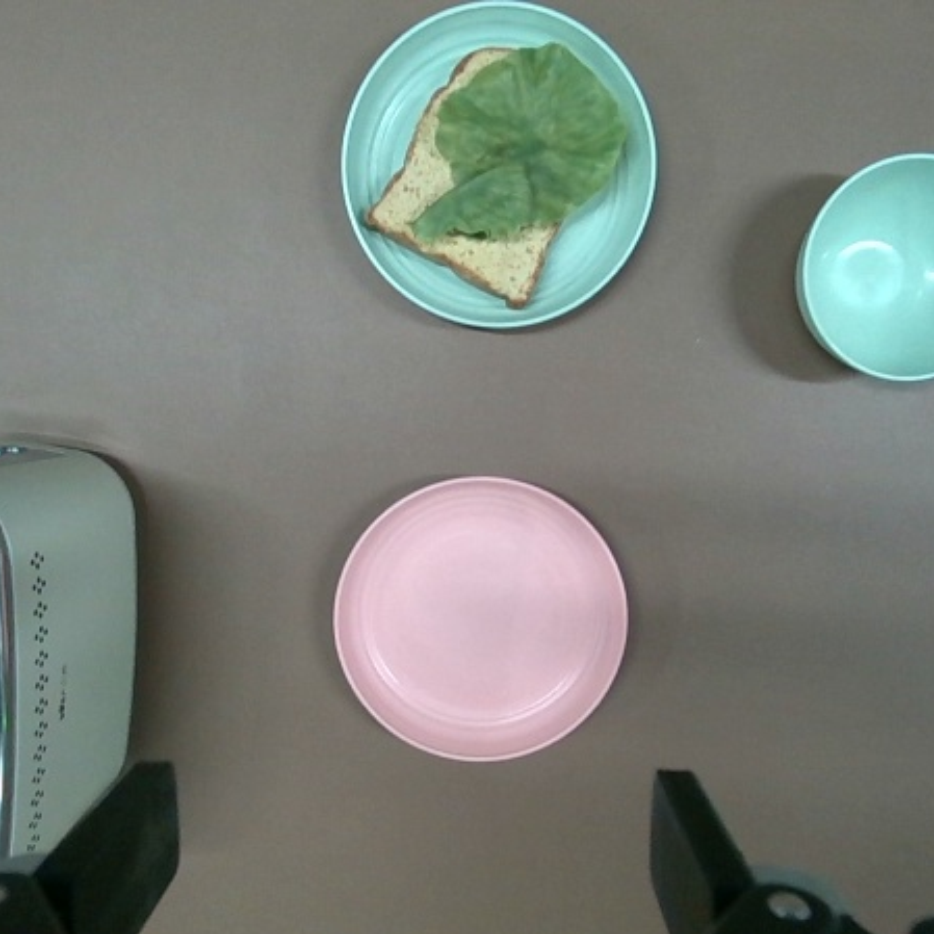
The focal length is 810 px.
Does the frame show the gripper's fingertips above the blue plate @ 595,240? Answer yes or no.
No.
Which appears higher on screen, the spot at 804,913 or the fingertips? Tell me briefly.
The fingertips are higher in the shot.
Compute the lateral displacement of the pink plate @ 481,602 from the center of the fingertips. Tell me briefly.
20 mm right to line up with the pink plate @ 481,602.
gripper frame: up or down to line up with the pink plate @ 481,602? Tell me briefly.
It's down.
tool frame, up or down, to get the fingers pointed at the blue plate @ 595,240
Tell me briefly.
It's up.
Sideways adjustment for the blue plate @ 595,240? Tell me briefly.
Best guess: 95 mm right.
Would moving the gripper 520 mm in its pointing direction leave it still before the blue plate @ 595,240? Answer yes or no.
No
